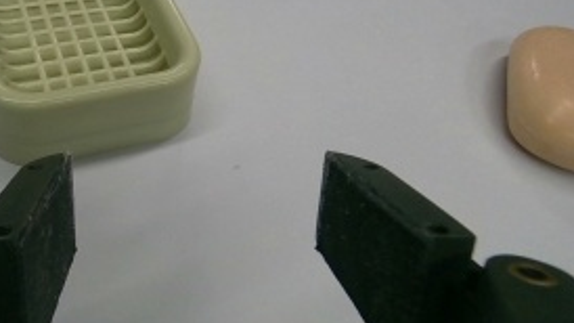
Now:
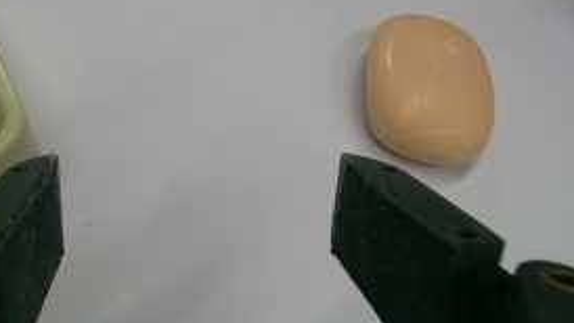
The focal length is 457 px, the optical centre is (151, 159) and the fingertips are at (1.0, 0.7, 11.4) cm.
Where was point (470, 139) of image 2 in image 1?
out of view
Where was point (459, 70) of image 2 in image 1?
out of view
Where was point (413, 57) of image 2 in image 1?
[564, 65]
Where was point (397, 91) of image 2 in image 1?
[547, 95]
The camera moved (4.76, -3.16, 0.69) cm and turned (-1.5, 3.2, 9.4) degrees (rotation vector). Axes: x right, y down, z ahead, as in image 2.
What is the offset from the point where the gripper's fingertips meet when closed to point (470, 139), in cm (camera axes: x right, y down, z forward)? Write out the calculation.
Same point in image 1: out of view, so can't triangulate
Depth ≈ 19.5 cm
Right of the camera ≈ 13.8 cm
Down from the camera ≈ -0.9 cm
From the fingertips = (right, down, depth) - fingertips = (13.8, -0.9, 19.5) - (1.0, 0.7, 11.4) = (12.8, -1.6, 8.1) cm
Between the fingers? no
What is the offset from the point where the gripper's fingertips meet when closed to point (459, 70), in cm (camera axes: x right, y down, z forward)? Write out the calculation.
Same point in image 1: out of view, so can't triangulate
Depth ≈ 20.8 cm
Right of the camera ≈ 14.2 cm
Down from the camera ≈ -4.1 cm
From the fingertips = (right, down, depth) - fingertips = (14.2, -4.1, 20.8) - (1.0, 0.7, 11.4) = (13.2, -4.8, 9.4) cm
Between the fingers? no
